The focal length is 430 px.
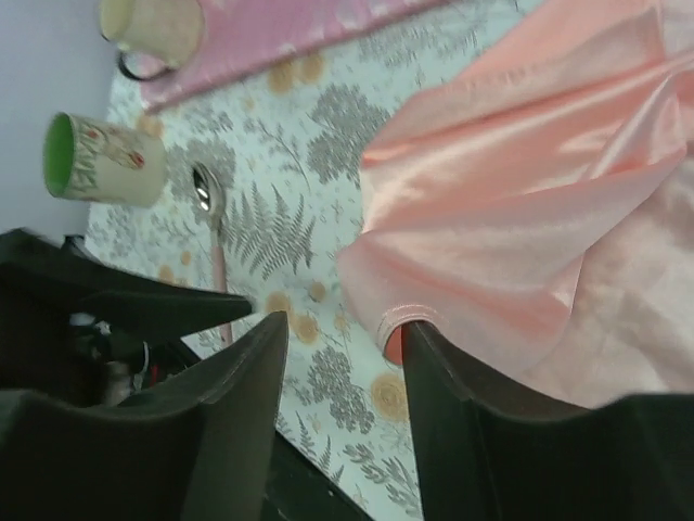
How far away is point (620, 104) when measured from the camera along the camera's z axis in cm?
24.1

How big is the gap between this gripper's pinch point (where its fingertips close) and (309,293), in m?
0.261

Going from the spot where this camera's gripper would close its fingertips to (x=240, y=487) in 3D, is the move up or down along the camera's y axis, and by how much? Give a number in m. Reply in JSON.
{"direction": "down", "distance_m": 0.029}

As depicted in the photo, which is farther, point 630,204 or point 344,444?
point 344,444

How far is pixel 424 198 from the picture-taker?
29.4cm

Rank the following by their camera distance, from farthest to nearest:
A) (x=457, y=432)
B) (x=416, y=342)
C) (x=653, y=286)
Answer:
(x=653, y=286)
(x=416, y=342)
(x=457, y=432)

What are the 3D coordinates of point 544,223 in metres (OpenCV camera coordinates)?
(0.108, -0.023, 0.232)

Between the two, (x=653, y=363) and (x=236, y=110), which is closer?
(x=653, y=363)

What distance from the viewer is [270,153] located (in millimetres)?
439

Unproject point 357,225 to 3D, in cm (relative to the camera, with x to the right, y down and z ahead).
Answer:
(0.9, -3.5, 37.3)

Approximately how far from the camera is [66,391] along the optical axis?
19.8cm

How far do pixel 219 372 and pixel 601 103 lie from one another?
260 millimetres

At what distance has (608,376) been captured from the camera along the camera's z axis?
0.849ft

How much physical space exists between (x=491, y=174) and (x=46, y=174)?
528mm

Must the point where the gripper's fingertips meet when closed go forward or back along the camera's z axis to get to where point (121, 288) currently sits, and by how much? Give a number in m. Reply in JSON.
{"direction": "forward", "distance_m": 0.063}

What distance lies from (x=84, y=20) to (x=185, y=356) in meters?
0.524

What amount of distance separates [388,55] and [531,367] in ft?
0.874

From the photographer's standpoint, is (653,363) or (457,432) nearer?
(457,432)

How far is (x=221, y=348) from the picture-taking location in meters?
0.481

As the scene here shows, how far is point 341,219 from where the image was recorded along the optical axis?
384 mm

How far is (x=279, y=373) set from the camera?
5.63 inches

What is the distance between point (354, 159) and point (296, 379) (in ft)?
0.712

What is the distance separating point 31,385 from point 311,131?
30.2 cm

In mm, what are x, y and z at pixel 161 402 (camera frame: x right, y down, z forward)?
(-31, 23, 71)

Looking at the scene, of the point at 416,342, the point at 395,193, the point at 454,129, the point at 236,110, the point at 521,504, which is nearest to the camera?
the point at 521,504

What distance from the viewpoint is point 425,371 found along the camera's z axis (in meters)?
0.111

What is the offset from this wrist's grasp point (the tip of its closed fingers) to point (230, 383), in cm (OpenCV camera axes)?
(-2.2, 0.5, -6.4)
